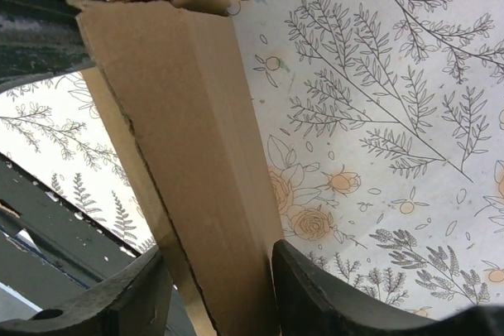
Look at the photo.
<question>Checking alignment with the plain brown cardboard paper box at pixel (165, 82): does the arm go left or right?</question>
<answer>left</answer>
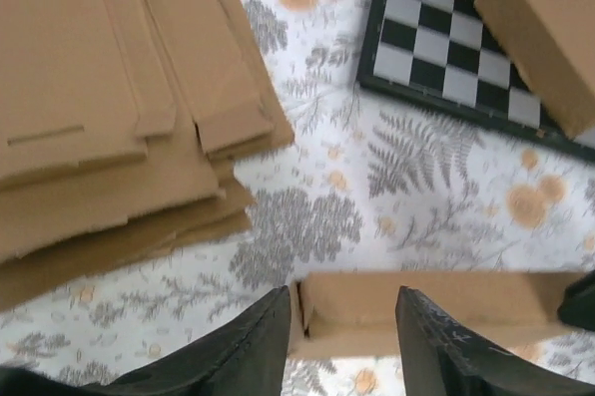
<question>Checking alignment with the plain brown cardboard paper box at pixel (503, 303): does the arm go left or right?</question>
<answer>right</answer>
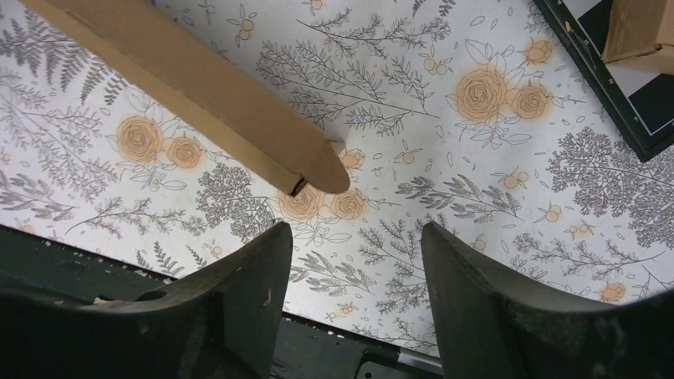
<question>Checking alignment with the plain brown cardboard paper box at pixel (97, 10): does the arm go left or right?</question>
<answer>left</answer>
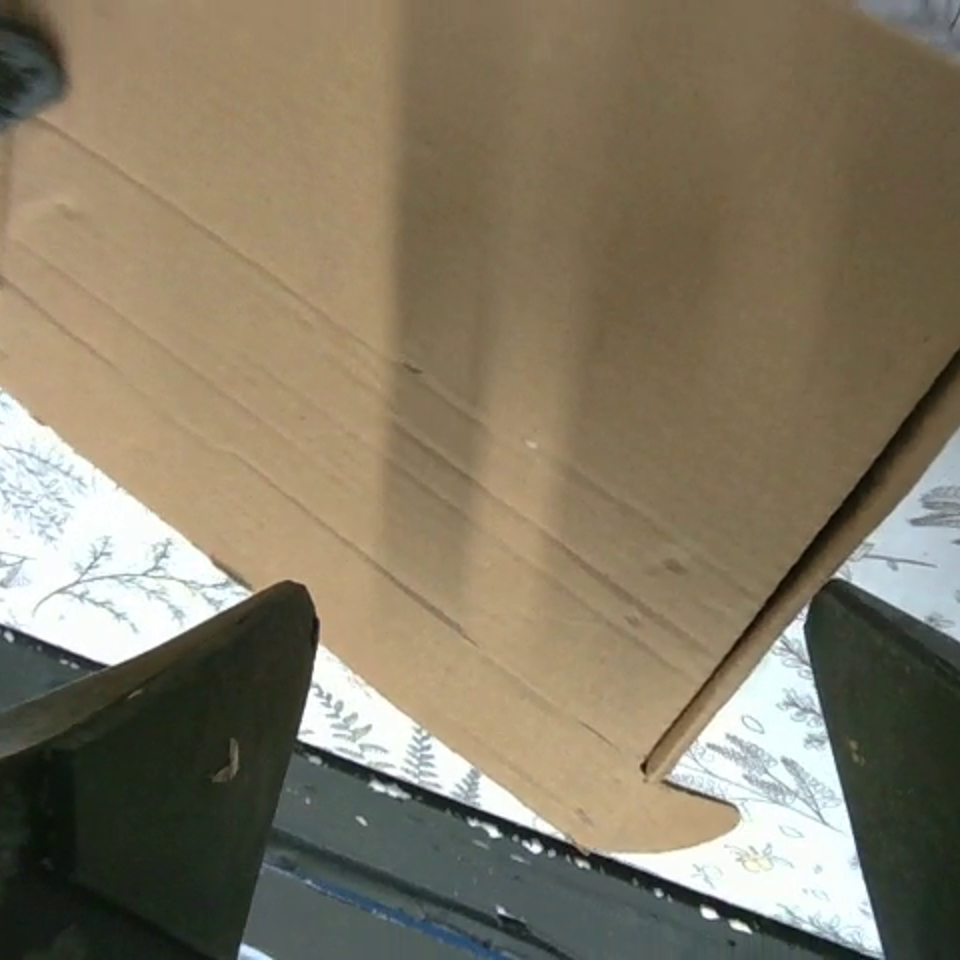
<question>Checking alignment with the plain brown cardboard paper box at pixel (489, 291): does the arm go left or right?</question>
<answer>left</answer>
